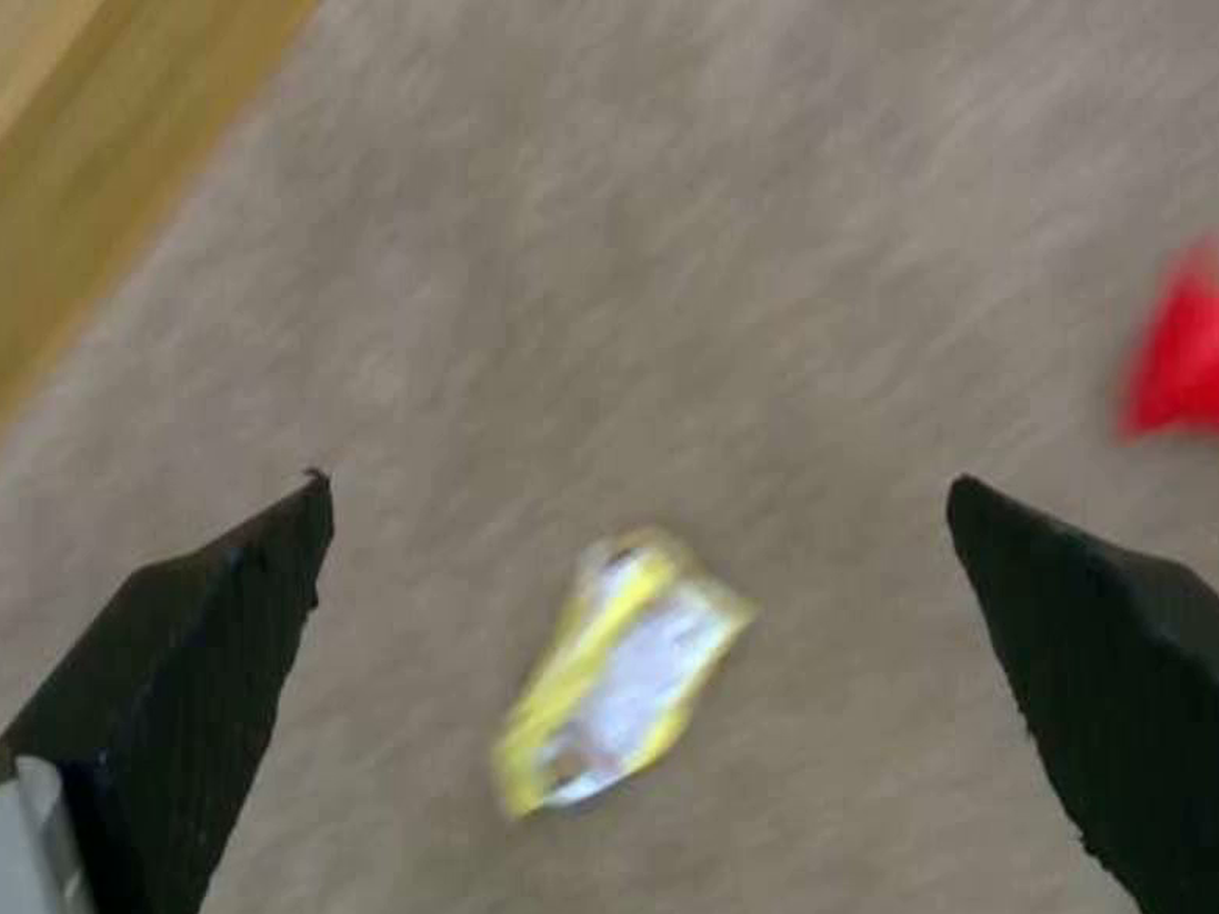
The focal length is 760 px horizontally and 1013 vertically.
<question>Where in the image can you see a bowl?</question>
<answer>This photo doesn't show any bowl.</answer>
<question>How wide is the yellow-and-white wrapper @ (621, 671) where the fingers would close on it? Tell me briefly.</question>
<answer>Something like 63 mm.</answer>
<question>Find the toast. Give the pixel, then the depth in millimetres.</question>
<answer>This photo doesn't show any toast.</answer>
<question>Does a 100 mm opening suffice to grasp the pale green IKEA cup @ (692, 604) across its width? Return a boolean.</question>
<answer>There isn't a pale green IKEA cup in this view.</answer>
